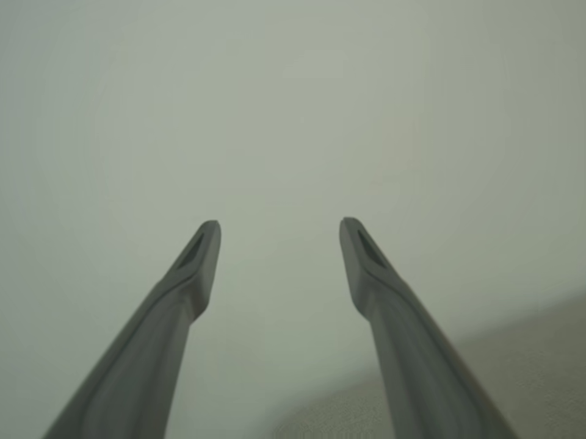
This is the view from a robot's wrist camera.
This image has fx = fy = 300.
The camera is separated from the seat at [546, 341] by 36.3cm.
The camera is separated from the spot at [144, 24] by 28.1cm.
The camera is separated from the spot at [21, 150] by 27.9cm.
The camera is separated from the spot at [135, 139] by 30.8cm.
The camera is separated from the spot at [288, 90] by 34.5cm.
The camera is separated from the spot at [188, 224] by 35.0cm.
